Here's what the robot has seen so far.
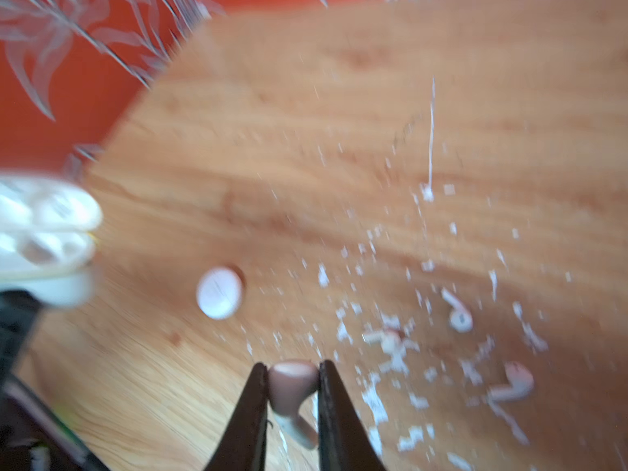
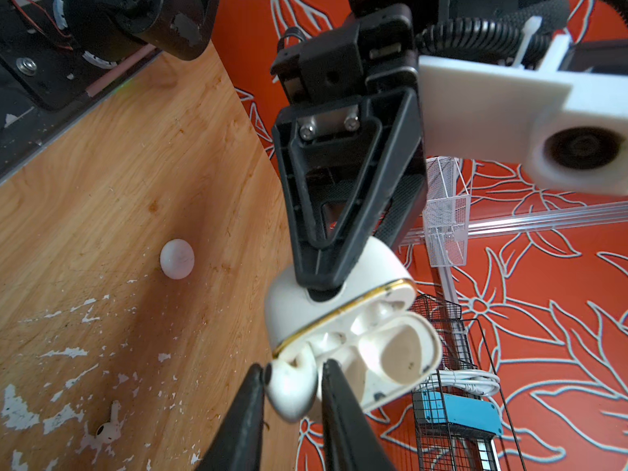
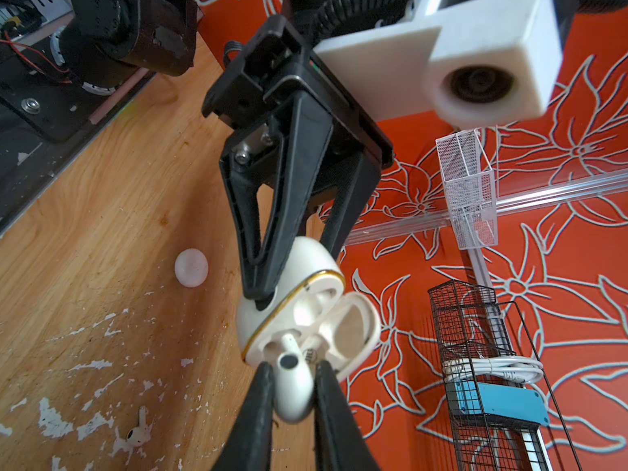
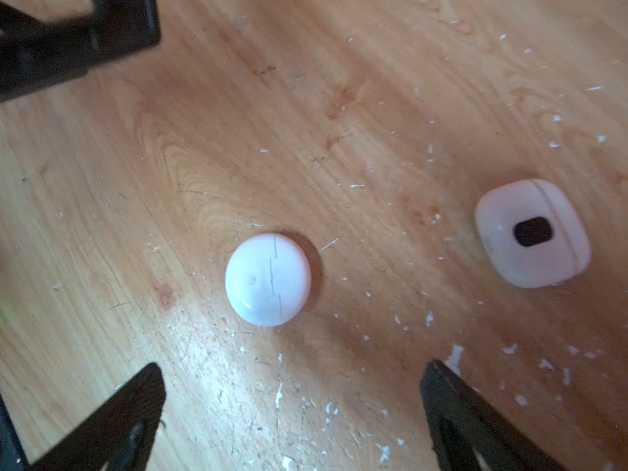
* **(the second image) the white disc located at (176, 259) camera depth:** 36 cm
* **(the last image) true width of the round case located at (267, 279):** 5 cm
